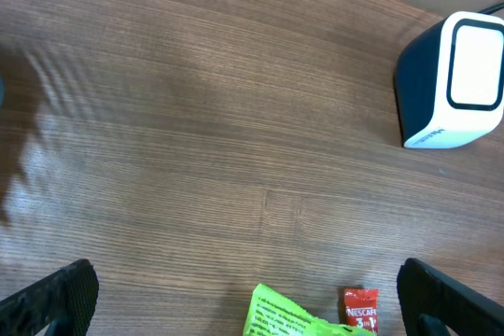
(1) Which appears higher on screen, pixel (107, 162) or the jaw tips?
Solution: pixel (107, 162)
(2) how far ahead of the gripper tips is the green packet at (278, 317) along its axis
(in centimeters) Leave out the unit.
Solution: 9.7
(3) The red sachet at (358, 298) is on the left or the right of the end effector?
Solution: right
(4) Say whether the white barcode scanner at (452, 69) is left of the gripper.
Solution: no
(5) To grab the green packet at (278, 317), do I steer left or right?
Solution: right
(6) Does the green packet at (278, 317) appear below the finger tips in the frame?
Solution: yes
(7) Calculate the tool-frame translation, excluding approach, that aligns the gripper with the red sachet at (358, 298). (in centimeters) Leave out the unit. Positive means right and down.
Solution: 10.5, 16.6
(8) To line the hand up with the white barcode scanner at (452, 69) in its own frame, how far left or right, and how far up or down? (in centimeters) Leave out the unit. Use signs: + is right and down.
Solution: 19.6, -3.1
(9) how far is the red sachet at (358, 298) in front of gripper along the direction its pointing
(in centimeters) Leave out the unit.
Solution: 13.4
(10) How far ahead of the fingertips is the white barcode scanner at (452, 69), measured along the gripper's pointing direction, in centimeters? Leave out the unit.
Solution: 23.3
